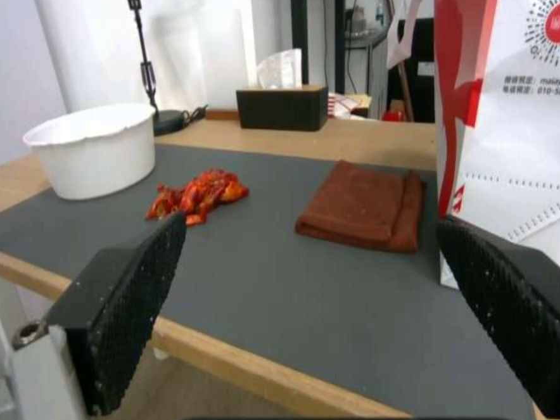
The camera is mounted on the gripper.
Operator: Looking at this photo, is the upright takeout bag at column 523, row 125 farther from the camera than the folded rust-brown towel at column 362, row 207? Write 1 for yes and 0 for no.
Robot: 0
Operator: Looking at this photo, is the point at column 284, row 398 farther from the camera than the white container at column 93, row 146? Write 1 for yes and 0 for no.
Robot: 0
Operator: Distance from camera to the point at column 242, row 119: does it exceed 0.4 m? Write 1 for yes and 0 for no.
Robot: 1
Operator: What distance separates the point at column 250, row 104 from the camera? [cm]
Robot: Depth: 82.9 cm.
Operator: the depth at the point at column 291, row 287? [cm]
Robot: That's 34.9 cm.
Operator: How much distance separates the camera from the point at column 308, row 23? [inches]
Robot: Depth: 42.4 in.
